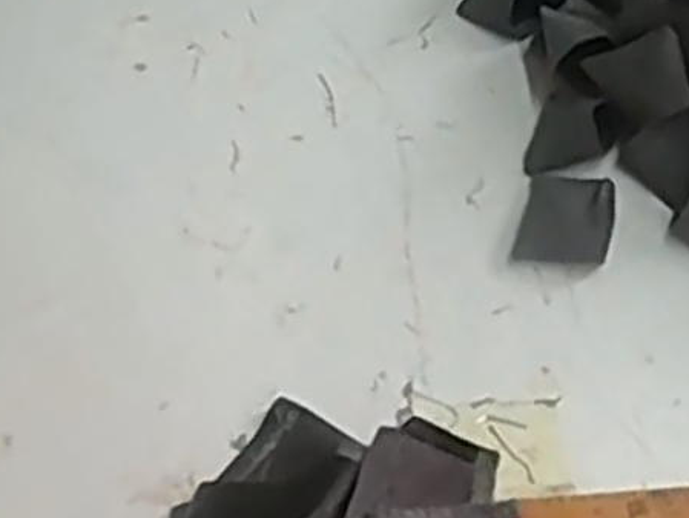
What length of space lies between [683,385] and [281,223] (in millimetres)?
181

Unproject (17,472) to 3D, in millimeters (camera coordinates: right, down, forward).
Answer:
(-121, 79, 464)

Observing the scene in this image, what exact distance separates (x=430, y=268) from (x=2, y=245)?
0.183m

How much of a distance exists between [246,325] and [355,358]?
4.7cm

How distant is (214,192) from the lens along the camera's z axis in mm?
527

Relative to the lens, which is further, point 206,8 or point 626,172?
point 206,8

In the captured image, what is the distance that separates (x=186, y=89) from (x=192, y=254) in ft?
0.300

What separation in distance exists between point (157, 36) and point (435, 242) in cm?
18.1

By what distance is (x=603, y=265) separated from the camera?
486mm

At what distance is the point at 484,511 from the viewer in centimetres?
40.7

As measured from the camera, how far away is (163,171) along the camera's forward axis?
1.756ft

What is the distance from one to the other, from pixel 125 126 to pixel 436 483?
230mm

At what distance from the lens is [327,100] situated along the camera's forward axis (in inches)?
21.75

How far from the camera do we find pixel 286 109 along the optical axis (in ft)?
1.803

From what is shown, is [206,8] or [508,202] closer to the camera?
[508,202]

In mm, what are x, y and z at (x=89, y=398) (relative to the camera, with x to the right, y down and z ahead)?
(-99, 54, 479)

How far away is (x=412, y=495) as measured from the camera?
0.420 m

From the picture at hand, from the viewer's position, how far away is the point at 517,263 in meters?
0.494

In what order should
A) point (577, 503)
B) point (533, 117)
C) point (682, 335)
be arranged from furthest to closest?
point (533, 117) → point (682, 335) → point (577, 503)

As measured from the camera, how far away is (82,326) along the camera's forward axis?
0.497 metres

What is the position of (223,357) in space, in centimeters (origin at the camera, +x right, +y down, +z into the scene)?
(-4.8, 3.9, 48.3)

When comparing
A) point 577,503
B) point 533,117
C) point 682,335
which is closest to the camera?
point 577,503

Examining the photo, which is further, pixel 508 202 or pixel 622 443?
pixel 508 202
